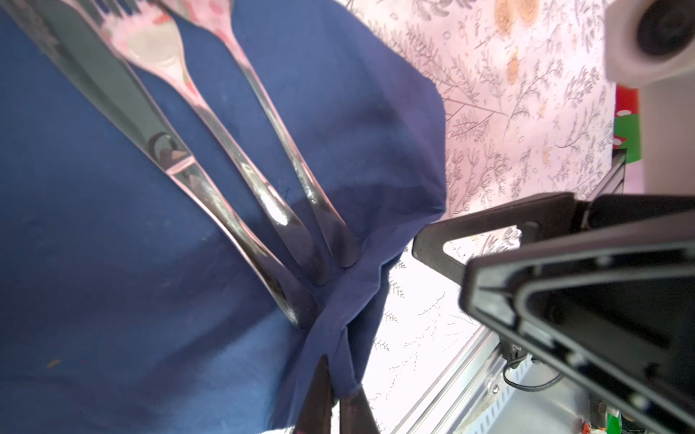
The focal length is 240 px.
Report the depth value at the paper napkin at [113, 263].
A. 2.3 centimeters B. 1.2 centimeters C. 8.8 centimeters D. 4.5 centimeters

C. 8.8 centimeters

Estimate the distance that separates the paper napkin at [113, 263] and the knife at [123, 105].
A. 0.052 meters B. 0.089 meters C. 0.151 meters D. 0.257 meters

A. 0.052 meters

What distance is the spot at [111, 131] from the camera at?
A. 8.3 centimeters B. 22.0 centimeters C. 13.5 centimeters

A. 8.3 centimeters

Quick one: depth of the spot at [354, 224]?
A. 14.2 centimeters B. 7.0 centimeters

A. 14.2 centimeters

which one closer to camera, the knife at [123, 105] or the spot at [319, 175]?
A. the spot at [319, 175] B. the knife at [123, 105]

B. the knife at [123, 105]

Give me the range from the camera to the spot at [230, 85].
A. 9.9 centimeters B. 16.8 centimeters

A. 9.9 centimeters

